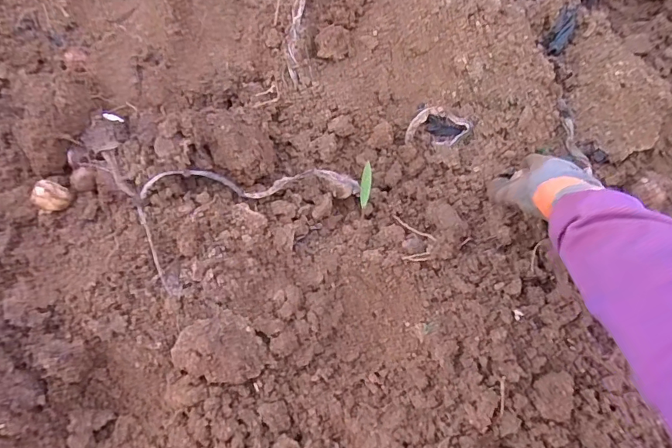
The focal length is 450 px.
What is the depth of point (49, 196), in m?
0.581
